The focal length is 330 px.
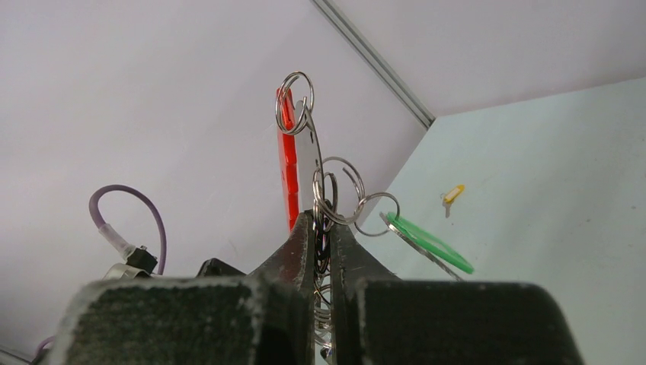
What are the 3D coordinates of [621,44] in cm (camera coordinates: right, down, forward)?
(45.0, -21.3, 49.5)

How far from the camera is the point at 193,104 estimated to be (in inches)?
29.10

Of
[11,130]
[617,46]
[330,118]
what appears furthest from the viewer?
[330,118]

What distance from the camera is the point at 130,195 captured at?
27.70 inches

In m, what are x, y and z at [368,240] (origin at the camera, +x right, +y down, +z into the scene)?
(0.101, 0.135, 0.778)

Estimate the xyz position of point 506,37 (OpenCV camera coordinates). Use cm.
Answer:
(33.7, -27.2, 60.2)

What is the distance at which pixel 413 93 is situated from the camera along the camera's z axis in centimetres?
92.1

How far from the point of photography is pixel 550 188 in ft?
1.634

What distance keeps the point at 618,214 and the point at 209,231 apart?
29.15 inches

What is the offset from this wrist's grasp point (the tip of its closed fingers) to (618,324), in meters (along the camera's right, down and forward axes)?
(0.301, 0.127, 0.183)

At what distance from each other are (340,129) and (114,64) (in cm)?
53.2

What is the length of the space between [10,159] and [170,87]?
1.068 feet

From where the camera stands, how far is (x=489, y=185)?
1.966ft

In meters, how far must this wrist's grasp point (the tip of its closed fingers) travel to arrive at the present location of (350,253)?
0.054

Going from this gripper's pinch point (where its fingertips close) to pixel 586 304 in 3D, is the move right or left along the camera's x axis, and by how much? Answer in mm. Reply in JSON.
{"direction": "right", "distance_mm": 294}

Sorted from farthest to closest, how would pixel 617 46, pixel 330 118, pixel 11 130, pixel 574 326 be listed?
pixel 330 118 → pixel 11 130 → pixel 617 46 → pixel 574 326

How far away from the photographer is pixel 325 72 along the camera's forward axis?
85.7 cm

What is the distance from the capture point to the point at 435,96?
2.853 ft

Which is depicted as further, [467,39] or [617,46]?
[467,39]

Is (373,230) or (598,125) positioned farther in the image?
(373,230)

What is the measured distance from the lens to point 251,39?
779mm

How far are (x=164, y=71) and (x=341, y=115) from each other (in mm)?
436

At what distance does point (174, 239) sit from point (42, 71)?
0.418m

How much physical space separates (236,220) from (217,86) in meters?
0.320

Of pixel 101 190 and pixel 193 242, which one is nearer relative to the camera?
pixel 101 190

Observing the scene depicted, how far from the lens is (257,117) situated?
2.613 ft

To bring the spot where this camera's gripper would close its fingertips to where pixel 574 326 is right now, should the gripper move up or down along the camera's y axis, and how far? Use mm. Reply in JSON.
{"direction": "down", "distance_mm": 142}
